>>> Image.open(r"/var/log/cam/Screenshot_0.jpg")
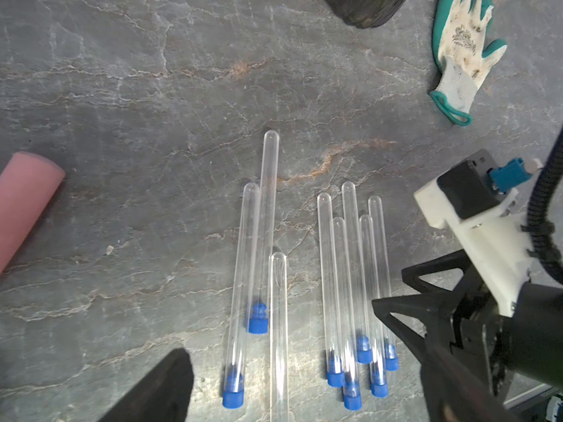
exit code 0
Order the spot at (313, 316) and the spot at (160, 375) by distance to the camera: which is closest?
spot at (160, 375)

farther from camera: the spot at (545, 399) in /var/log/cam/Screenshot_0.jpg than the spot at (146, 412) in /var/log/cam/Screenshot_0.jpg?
Yes

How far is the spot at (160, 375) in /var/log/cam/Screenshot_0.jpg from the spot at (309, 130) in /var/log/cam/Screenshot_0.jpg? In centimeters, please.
23.1

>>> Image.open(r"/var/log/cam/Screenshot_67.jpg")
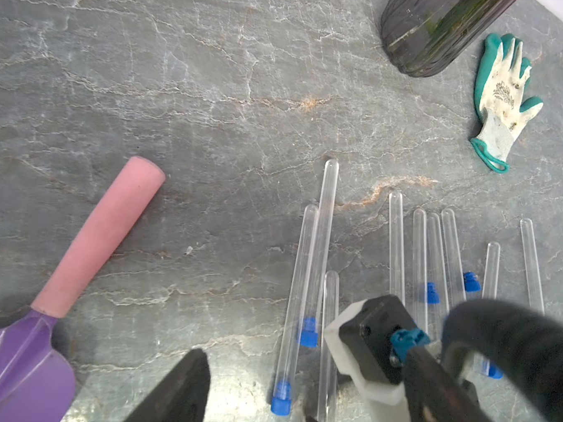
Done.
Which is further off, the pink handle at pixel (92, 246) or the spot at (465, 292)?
spot at (465, 292)

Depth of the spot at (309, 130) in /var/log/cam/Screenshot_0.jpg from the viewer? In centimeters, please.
27.1

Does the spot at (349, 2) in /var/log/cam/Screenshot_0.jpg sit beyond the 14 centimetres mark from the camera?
Yes

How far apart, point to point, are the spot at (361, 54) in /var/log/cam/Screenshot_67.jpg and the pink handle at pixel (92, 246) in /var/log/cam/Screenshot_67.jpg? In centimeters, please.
31.0

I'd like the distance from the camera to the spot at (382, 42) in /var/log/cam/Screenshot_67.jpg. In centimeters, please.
32.6

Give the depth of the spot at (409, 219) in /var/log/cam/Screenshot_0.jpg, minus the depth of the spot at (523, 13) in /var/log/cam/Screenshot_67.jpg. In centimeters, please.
-16.5

